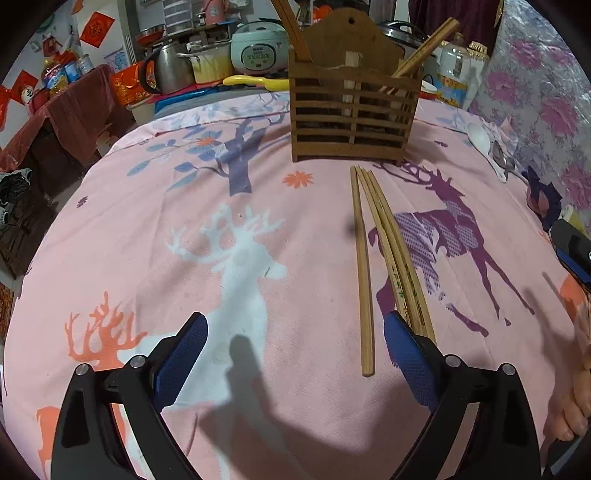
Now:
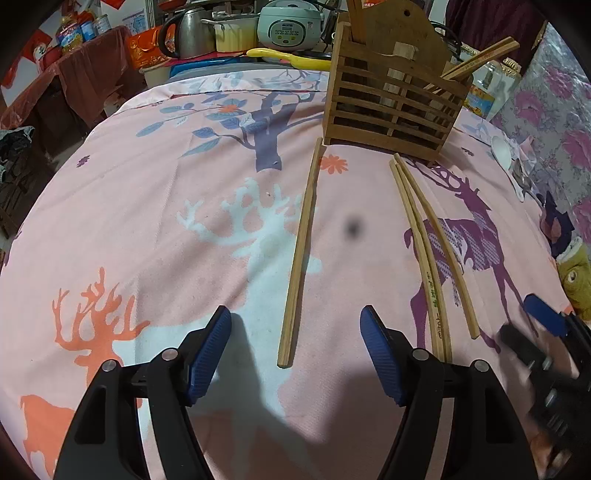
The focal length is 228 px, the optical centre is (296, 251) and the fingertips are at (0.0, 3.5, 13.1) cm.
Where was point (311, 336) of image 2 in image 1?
[279, 333]
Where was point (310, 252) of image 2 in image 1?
[276, 260]
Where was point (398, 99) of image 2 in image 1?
[353, 107]
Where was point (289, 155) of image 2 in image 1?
[258, 177]
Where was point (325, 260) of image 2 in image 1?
[291, 266]
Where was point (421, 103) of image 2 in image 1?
[377, 106]
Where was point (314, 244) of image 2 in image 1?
[280, 252]
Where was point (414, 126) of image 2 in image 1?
[379, 129]
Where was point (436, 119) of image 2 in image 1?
[397, 119]
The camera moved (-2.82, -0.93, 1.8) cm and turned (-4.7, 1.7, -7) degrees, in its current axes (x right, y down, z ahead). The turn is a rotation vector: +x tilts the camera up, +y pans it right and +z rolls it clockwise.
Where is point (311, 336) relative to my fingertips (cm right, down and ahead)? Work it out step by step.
In image 1: (279, 333)
Lens distortion: small
Corrected for the turn = (279, 333) rotated by (4.7, -1.7, 7) degrees = (264, 310)
Disparity in x = 264 - 311 = -47 px
Pixels from centre = 264 - 296 = -32 px
Depth = (focal length · move right - pixels from centre · move ahead) / disparity = (228 · (-2.82) - (-32) · 1.8) / (-47) = (-642.96 - (-57.6)) / (-47) = -585.36 / (-47) = 12.5 cm
Right of the camera ≈ 0.8 cm
Down from the camera ≈ 4.9 cm
From the fingertips = (right, down, depth) - fingertips = (0.8, 4.9, 12.5) - (0.0, 3.5, 13.1) = (0.8, 1.4, -0.6) cm
Between the fingers? maybe
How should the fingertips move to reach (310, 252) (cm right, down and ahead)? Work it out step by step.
In image 1: (276, 260)
Lens distortion: small
Corrected for the turn = (276, 260) rotated by (4.7, -1.7, 7) degrees = (269, 238)
Disparity in x = 269 - 310 = -41 px
Pixels from centre = 269 - 296 = -27 px
Depth = (focal length · move right - pixels from centre · move ahead) / disparity = (228 · (-2.82) - (-27) · 1.8) / (-41) = (-642.96 - (-48.6)) / (-41) = -594.36 / (-41) = 14.5 cm
Right of the camera = (x - centre x) · depth / focal length = (310 - 296) · 14.5 / 228 = 0.9 cm
Down from the camera = (y - centre y) · depth / focal length = (252 - 251) · 14.5 / 228 = 0.1 cm
From the fingertips = (right, down, depth) - fingertips = (0.9, 0.1, 14.5) - (0.0, 3.5, 13.1) = (0.9, -3.4, 1.4) cm
Between the fingers? no
